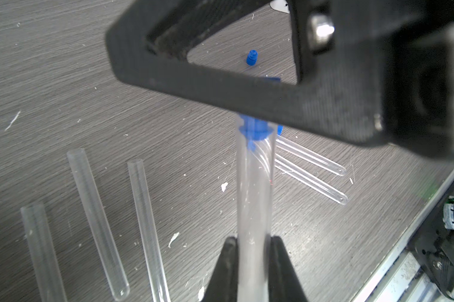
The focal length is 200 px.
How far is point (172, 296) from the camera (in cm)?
20.5
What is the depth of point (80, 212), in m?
0.21
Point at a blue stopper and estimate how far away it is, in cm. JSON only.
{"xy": [251, 58], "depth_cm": 30.8}
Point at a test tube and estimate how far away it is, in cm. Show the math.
Position in the image: (115, 274)
Endpoints: (74, 149), (123, 299)
Size in the image = sqrt((123 - 74)**2 + (299 - 149)**2) = 158 px
Real size ~ 15.7 cm
Depth = focal length * real size / size in the image = 200 * 15.7 / 158 = 19.9 cm
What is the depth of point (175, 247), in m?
0.22
